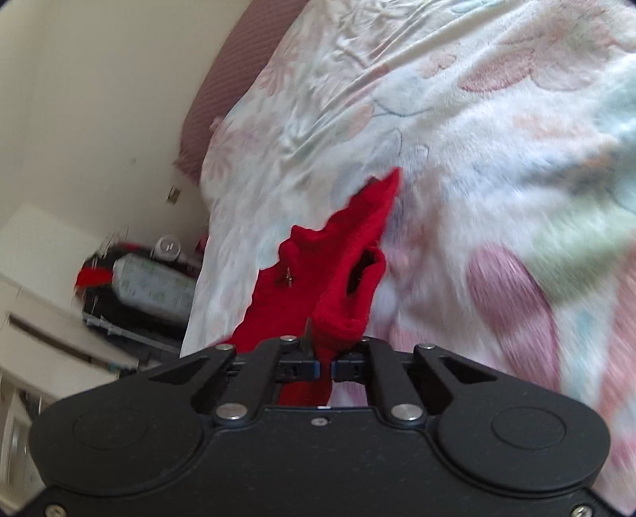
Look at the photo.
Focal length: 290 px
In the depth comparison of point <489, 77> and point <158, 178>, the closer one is point <489, 77>.
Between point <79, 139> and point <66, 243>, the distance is 106 cm.
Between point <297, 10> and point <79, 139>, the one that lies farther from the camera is point <79, 139>.
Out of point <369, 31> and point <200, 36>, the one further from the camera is point <200, 36>.
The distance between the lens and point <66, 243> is 213 cm.
